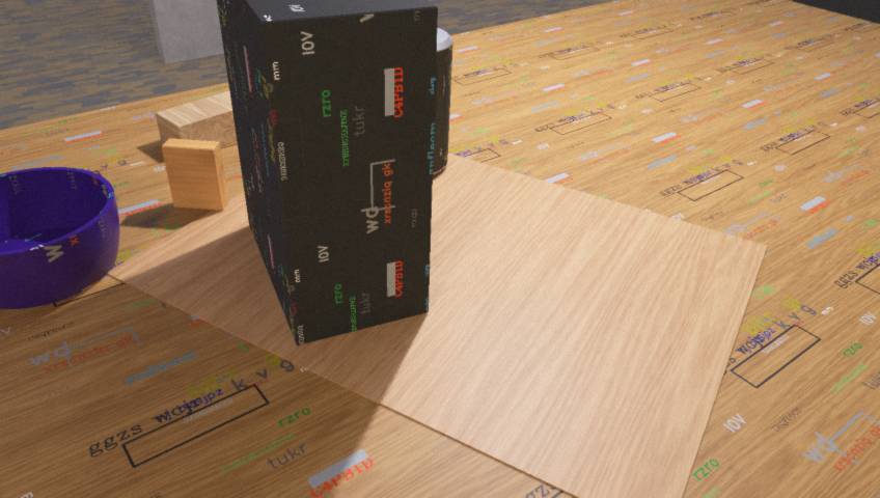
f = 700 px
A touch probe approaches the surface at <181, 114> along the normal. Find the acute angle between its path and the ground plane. 90 deg
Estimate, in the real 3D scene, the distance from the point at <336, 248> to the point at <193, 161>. 0.202 m
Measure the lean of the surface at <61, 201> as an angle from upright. 10 deg
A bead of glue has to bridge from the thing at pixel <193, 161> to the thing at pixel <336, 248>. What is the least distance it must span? 0.032 m
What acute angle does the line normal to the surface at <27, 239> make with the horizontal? 89 deg
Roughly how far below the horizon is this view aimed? 35 deg
